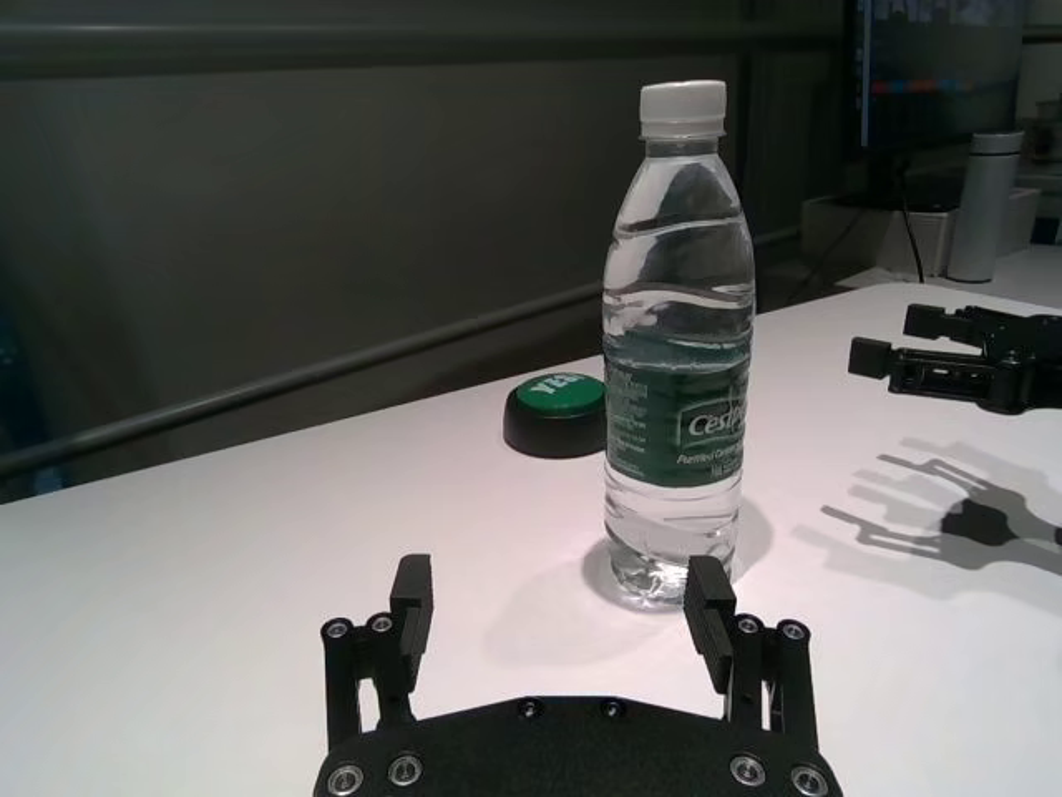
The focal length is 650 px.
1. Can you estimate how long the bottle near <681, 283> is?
close to 9.0 inches
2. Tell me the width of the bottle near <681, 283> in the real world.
I'd say 2.4 inches.
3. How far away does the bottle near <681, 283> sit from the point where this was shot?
It's roughly 9.9 inches from the lens.
